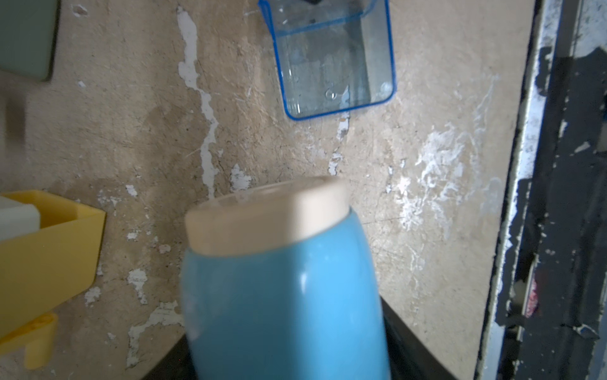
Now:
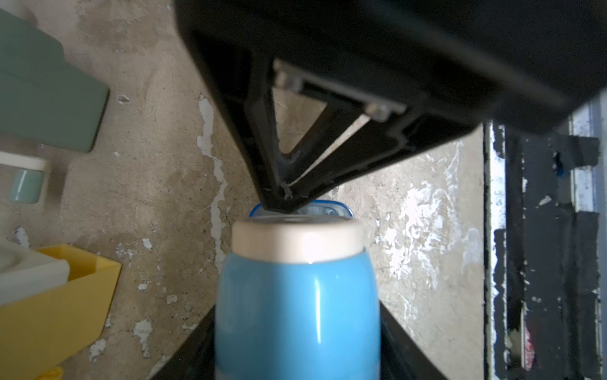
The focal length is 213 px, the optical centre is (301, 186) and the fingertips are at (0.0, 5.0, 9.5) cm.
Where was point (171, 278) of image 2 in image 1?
[162, 227]
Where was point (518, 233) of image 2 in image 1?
[544, 184]
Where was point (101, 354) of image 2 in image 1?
[96, 301]
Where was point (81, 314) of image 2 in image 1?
[66, 263]
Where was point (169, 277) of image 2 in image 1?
[160, 226]
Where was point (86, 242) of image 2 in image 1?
[62, 188]
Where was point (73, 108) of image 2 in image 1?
[11, 16]
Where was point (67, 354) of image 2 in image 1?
[60, 300]
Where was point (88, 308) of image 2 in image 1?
[73, 256]
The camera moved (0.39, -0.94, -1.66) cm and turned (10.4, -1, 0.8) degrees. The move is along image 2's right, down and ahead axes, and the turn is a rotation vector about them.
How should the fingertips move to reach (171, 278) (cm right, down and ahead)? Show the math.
In image 1: (162, 227)
Lens distortion: small
With the camera's turn undone = (162, 227) rotated by (-10.4, 1, -0.8) degrees = (161, 270)
Shift in x = 161 − 171 = -10 px
Pixels from centre = 161 − 301 = -140 px
Depth = (focal length × move right − pixels from centre × move ahead) / shift = (213 × 0.39 − (-140) × (-1.66)) / (-10) = (83.07 − 232.4) / (-10) = -149.33 / (-10) = 14.9 cm
Right of the camera ≈ -9.1 cm
Down from the camera ≈ 6.0 cm
From the fingertips = (right, down, depth) − fingertips = (-9.1, 6.0, 14.9) − (0.0, 5.0, 9.5) = (-9.1, 1.0, 5.4) cm
Between the fingers? no
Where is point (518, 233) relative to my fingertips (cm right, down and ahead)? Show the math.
In image 1: (544, 184)
Lens distortion: small
With the camera's turn undone = (544, 184) rotated by (-10.4, 1, -0.8) degrees = (556, 220)
Shift in x = 556 − 518 = 38 px
Pixels from centre = 556 − 301 = 255 px
Depth = (focal length × move right − pixels from centre × move ahead) / shift = (213 × 0.39 − 255 × (-1.66)) / 38 = (83.07 − (-423.3)) / 38 = 506.37 / 38 = 13.3 cm
Right of the camera = (x − centre x) × depth / focal length = (518 − 301) × 13.3 / 213 = 13.5 cm
Down from the camera = (y − centre y) × depth / focal length = (233 − 186) × 13.3 / 213 = 2.9 cm
From the fingertips = (right, down, depth) − fingertips = (13.5, 2.9, 13.3) − (0.0, 5.0, 9.5) = (13.5, -2.1, 3.8) cm
Between the fingers? no
